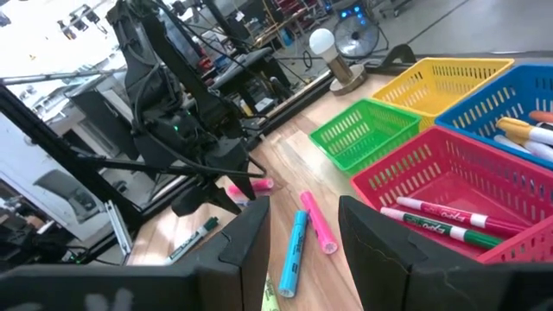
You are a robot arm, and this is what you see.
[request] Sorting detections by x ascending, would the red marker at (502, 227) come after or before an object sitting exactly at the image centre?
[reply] after
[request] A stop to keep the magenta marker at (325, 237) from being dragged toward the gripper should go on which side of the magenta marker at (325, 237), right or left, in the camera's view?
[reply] left
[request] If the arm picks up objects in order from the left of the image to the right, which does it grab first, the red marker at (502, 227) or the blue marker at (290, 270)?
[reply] the blue marker
